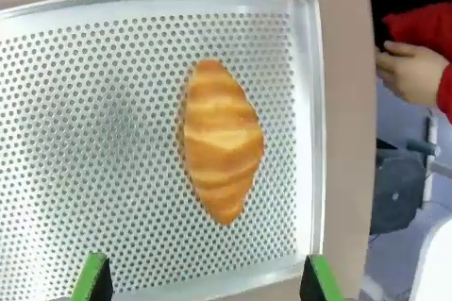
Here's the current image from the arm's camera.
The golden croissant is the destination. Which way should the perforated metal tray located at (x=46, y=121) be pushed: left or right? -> Right
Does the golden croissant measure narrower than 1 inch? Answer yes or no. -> No
